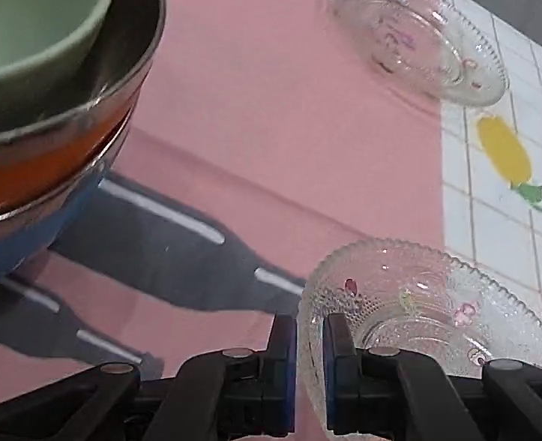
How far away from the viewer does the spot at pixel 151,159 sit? approximately 8.8 inches
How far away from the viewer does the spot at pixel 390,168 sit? approximately 11.1 inches
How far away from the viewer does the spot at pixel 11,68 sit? approximately 3.9 inches
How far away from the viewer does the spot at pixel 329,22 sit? approximately 13.4 inches
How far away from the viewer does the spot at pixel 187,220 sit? approximately 8.4 inches
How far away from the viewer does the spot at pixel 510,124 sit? approximately 14.5 inches
